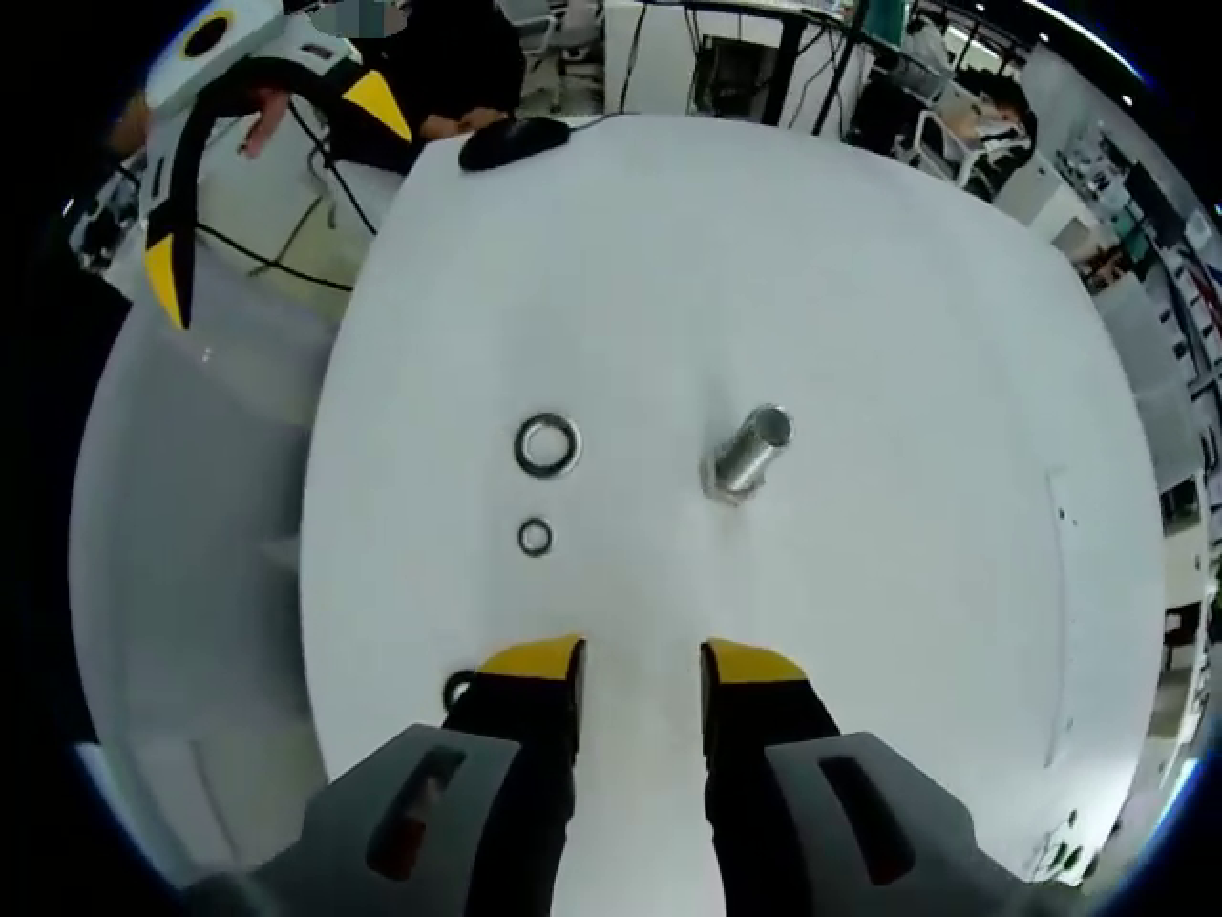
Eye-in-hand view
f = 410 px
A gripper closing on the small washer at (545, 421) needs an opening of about 0.03 m.
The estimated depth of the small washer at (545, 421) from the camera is 0.21 m.
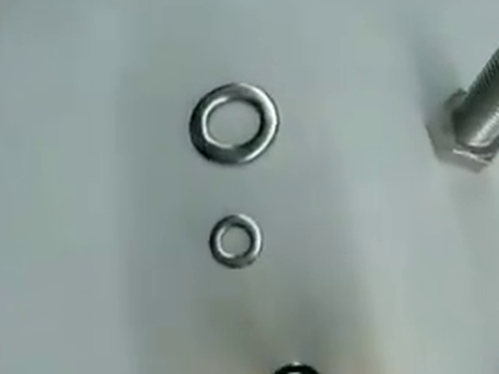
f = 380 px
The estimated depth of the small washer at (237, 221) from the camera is 0.14 m.
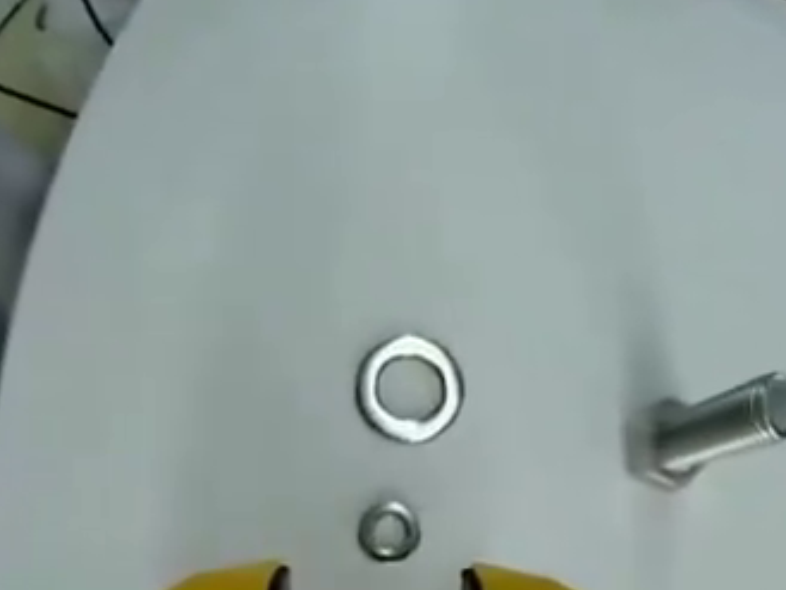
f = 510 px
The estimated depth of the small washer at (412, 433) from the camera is 0.16 m.
